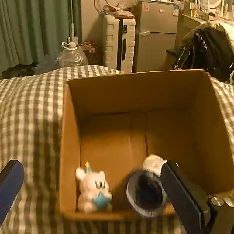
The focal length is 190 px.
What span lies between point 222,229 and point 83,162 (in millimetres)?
256

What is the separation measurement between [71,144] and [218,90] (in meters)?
0.302

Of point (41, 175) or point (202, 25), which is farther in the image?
point (202, 25)

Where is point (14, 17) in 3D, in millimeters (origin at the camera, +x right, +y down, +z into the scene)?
(-1067, -1081, 1578)

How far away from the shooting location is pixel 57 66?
1418mm

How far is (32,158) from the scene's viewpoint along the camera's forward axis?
26.0cm

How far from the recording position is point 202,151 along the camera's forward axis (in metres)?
0.276

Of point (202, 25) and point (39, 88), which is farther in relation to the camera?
point (202, 25)

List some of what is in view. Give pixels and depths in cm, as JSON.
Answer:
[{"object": "open cardboard box", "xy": [217, 122], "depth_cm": 23.5}, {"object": "bed", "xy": [26, 122], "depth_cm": 29.0}, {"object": "dark blue cuff", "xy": [145, 191], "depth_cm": 17.7}]

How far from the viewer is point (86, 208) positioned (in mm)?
232

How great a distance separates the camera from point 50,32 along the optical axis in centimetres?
179.0

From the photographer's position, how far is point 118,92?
279mm

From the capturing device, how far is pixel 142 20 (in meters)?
1.495

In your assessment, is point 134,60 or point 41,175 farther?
point 134,60

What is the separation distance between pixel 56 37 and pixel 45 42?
0.440 ft

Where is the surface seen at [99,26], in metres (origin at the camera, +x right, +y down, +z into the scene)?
(-0.168, -0.963, 1.826)

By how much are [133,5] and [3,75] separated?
5.058ft

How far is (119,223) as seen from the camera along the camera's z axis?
25.5 centimetres
